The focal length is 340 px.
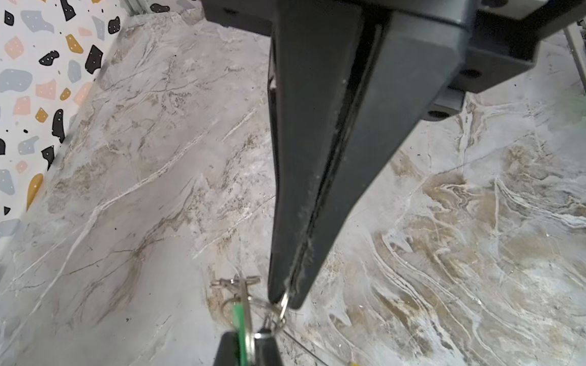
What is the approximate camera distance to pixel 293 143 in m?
0.09

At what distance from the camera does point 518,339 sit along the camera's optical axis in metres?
0.34

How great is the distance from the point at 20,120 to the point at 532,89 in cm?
70.9

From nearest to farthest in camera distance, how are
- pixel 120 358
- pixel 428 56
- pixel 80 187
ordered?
pixel 428 56
pixel 120 358
pixel 80 187

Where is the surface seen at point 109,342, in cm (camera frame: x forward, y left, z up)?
(37.3, 21.0, -16.9)

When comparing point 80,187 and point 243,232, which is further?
point 80,187

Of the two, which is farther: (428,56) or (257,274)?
(257,274)

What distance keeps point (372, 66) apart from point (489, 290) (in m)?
0.33

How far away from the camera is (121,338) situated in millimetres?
374

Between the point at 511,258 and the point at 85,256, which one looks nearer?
the point at 511,258

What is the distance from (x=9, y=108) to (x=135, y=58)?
8.83 inches

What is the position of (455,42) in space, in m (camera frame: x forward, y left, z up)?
(0.084, -0.037, 0.031)

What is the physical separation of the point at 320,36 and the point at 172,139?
45.3 cm

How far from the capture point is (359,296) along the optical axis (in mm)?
365

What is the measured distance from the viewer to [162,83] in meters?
0.55

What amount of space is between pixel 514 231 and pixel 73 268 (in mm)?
509

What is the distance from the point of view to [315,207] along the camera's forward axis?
0.10 m

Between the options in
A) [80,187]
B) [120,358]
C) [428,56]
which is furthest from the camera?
[80,187]

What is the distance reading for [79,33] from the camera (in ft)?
1.88

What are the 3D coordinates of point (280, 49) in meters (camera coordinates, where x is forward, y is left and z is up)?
(0.084, 0.004, 0.031)

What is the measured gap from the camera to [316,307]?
0.36 meters

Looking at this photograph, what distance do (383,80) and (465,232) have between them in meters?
0.34

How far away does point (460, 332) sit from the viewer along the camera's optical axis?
0.34 m
